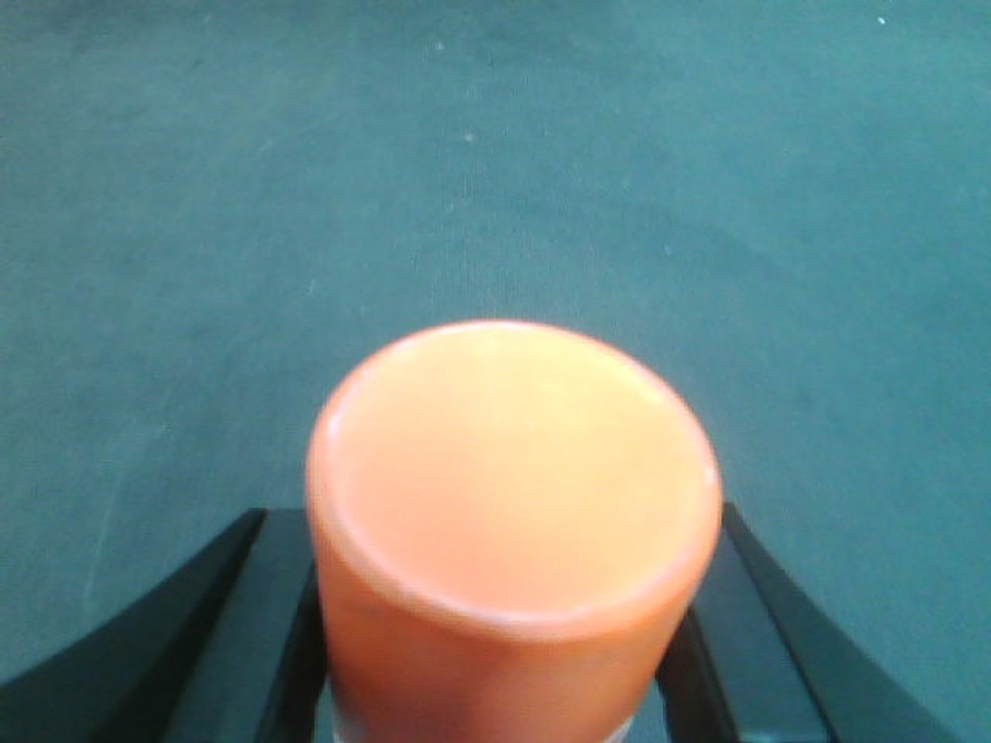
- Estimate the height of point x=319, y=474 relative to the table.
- 30.2 cm.
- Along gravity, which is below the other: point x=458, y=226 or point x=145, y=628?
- Point x=458, y=226.
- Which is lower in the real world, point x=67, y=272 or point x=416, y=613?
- Point x=67, y=272.
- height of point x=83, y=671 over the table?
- 29.8 cm.
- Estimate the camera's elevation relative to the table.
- 37.5 cm.
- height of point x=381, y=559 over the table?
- 30.4 cm.
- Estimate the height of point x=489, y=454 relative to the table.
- 30.1 cm.
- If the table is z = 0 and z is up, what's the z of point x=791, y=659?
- 29.3 cm.
